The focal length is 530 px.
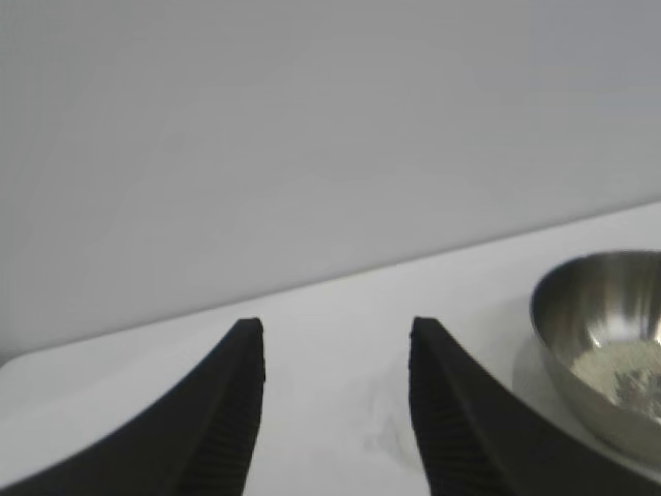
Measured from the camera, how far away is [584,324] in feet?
1.63

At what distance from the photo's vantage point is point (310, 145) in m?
0.60

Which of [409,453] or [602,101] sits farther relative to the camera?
[602,101]

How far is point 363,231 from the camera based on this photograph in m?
0.68

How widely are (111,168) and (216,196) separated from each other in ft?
0.36

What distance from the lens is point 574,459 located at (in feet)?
0.23

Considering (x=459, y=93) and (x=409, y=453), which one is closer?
(x=409, y=453)

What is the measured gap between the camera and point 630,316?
1.627ft

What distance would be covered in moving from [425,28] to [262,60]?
0.17 metres

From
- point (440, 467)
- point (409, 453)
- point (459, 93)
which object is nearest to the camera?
point (440, 467)

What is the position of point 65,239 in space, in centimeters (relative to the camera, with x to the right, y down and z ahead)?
(-29.1, 0.5, 57.6)

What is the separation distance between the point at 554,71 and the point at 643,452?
1.417 ft

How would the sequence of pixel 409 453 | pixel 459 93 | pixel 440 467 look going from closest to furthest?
pixel 440 467, pixel 409 453, pixel 459 93

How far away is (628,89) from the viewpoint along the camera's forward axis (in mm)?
662

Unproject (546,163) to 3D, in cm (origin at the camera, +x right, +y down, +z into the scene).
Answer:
(27.4, -9.2, 70.0)

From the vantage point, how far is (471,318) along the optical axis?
589mm

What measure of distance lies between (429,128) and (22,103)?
41.8 centimetres

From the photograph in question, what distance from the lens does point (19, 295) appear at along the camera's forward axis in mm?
596

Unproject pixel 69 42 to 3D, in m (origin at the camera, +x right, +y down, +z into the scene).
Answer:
(-0.237, -0.170, 0.478)

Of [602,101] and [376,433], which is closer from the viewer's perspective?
[376,433]

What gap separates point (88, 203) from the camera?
56.1cm

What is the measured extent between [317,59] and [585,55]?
1.044ft

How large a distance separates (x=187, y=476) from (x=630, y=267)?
0.52 m
